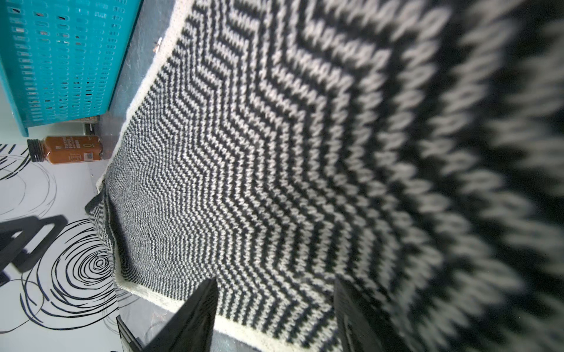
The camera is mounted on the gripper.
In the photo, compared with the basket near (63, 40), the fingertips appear lower.
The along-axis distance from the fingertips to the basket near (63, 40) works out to 7 in.
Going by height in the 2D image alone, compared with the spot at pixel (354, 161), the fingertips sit lower.
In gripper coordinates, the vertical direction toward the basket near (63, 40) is up.
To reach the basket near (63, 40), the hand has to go left.
